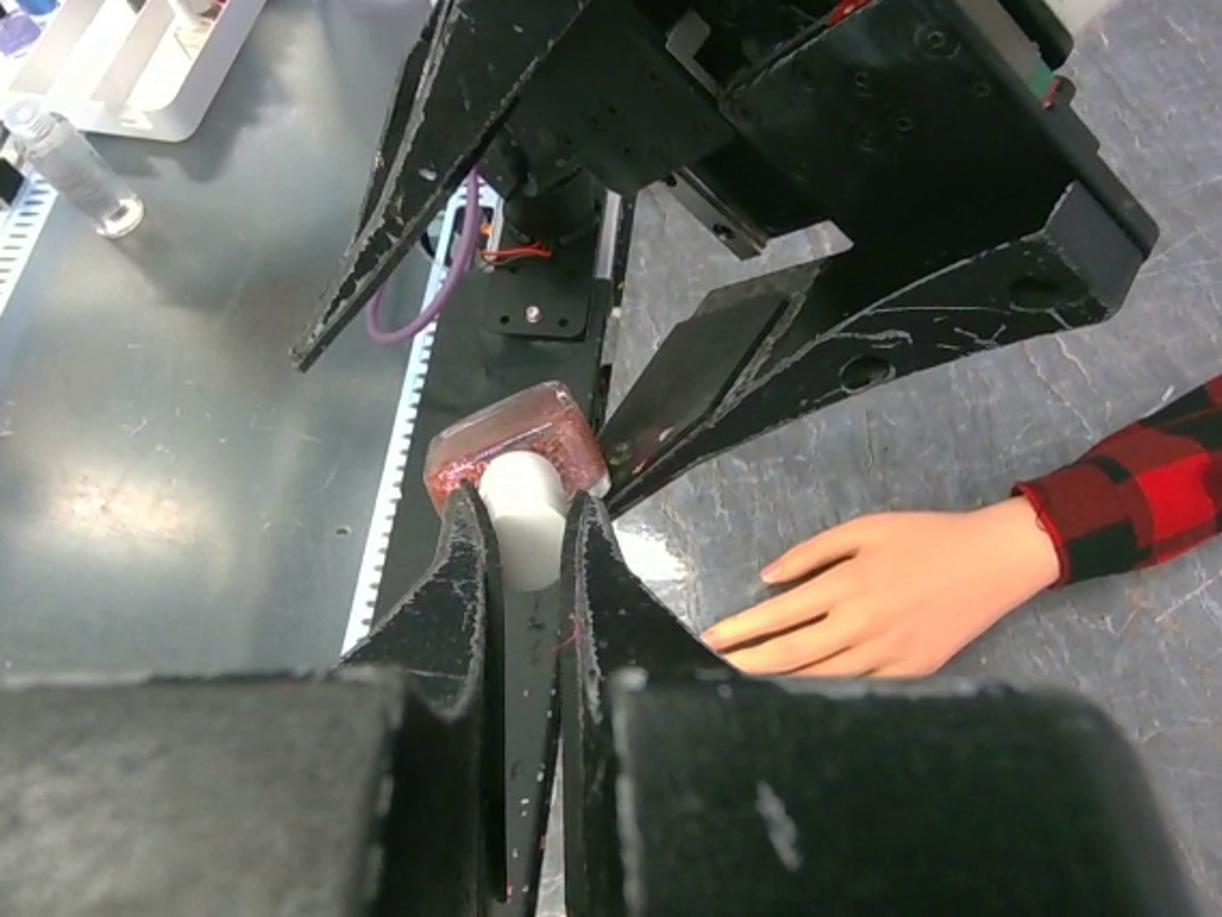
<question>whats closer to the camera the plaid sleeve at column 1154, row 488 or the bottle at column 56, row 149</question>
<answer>The plaid sleeve.</answer>
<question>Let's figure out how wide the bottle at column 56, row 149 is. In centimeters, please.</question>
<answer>3.8 cm.</answer>
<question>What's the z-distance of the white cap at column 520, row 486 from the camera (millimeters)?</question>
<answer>146 mm.</answer>
